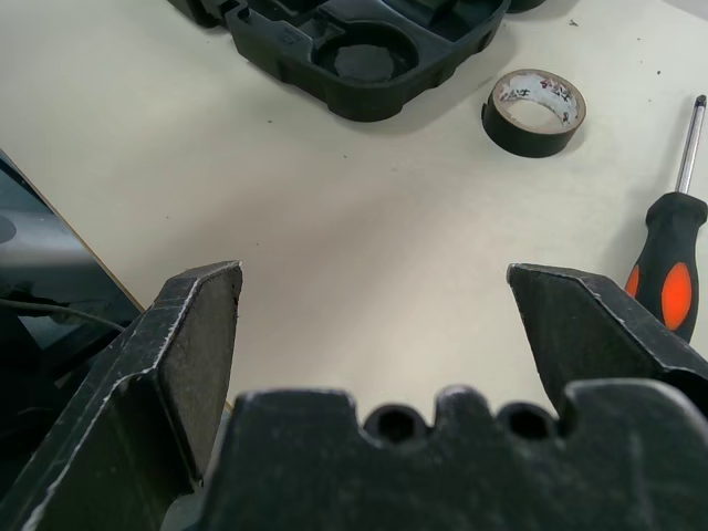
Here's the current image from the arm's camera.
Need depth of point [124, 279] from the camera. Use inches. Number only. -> 8.0
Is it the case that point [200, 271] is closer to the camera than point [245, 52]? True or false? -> True
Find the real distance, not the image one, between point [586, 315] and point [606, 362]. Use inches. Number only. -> 0.3
